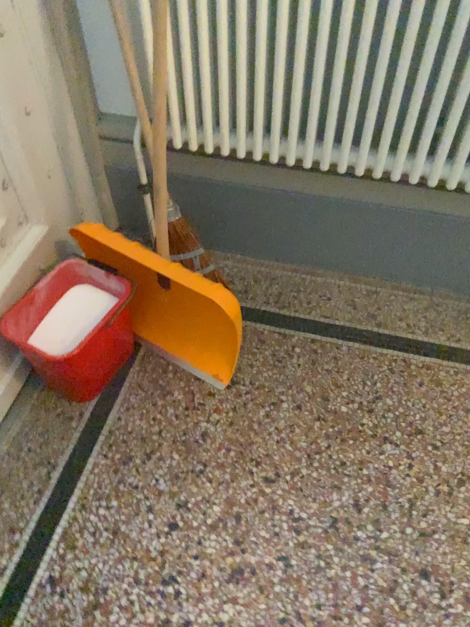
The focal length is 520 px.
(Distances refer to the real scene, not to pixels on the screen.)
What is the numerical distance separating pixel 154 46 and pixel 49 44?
0.43 meters

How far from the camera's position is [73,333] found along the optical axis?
4.55 ft

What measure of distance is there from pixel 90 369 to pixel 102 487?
0.97 ft

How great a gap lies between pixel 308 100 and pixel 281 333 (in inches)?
26.1

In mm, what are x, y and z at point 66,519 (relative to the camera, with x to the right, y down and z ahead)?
(-403, 509, 1244)

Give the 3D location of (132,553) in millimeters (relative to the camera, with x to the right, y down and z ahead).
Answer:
(-234, 567, 1192)

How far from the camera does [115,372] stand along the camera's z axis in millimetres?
1513

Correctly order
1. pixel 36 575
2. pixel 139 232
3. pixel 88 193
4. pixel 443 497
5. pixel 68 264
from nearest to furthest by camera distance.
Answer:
pixel 36 575 → pixel 443 497 → pixel 68 264 → pixel 88 193 → pixel 139 232

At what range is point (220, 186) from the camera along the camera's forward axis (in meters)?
1.60

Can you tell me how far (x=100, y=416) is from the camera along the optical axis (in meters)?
1.42

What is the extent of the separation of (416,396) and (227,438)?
53cm

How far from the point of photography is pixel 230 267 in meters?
1.76

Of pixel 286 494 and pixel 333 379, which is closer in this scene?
pixel 286 494

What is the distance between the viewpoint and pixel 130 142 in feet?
5.25

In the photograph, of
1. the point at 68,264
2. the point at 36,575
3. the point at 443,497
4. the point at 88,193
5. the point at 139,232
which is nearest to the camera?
the point at 36,575

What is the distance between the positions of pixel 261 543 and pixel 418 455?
1.49 ft

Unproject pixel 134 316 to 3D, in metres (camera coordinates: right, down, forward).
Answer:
(-0.30, 0.03, 1.59)

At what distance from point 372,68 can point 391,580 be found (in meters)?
1.15

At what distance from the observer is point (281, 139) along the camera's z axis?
1369mm

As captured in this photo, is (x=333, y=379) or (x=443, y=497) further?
(x=333, y=379)

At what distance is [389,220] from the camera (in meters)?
1.52

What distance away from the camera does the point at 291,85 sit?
125 centimetres
